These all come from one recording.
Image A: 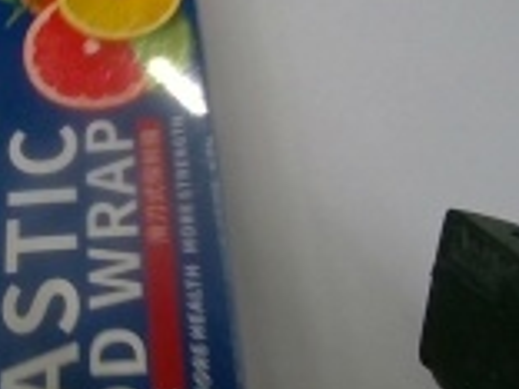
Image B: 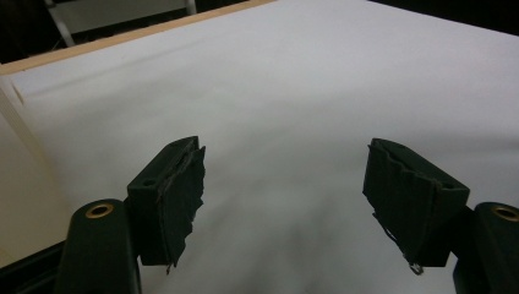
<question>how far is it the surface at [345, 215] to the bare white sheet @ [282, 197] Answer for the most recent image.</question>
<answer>It comes to 4.8cm.</answer>
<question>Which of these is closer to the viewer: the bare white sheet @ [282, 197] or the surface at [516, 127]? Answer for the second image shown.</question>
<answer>The bare white sheet @ [282, 197], it seems.</answer>
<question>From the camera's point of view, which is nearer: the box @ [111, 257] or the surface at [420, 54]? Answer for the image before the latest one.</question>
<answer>The nearer one is the box @ [111, 257].</answer>
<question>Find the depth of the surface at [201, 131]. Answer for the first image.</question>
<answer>14.5cm from the camera.</answer>
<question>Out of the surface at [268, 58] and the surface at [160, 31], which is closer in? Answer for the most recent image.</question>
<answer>It's the surface at [268, 58].</answer>
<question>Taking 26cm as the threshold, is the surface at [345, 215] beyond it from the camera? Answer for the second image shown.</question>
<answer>no</answer>
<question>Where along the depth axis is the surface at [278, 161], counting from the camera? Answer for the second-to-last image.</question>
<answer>Approximately 21.0cm.</answer>
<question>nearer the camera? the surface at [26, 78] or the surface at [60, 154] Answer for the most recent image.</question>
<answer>The surface at [60, 154].</answer>
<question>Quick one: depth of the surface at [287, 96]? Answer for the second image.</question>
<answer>30.3cm, roughly.</answer>
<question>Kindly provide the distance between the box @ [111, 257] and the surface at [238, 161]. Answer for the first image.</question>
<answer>Around 8.5cm.</answer>
